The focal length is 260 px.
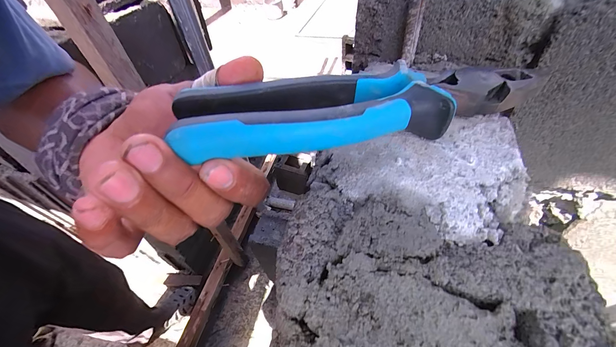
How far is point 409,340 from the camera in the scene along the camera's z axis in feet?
0.300

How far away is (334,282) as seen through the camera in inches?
4.13

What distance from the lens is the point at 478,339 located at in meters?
0.087

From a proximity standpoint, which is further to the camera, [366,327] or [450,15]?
[450,15]

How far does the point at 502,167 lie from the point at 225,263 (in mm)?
1096

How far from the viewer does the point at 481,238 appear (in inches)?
4.52

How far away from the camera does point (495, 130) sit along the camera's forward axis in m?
0.154

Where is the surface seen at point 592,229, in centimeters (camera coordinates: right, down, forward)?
(34.8, 6.8, 31.7)

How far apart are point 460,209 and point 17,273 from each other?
63.2 cm

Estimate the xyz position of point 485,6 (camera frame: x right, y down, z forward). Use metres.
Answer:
(0.122, -0.114, 0.177)

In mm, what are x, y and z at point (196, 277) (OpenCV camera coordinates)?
(-476, 443, 1104)

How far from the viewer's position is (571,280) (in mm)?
96

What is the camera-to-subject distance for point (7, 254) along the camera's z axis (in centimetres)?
40.8

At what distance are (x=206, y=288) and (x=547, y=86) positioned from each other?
111.0 cm

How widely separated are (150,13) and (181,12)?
0.415 feet

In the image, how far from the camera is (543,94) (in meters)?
0.220

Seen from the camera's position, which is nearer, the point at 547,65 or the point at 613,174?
the point at 547,65

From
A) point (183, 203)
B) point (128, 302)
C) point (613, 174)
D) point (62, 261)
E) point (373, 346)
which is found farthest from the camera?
point (128, 302)

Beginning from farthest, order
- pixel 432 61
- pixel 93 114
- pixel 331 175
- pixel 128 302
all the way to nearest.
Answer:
1. pixel 128 302
2. pixel 432 61
3. pixel 93 114
4. pixel 331 175

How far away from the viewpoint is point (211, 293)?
99.4 centimetres

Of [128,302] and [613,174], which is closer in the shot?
[613,174]

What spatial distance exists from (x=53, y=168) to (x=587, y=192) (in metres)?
0.494
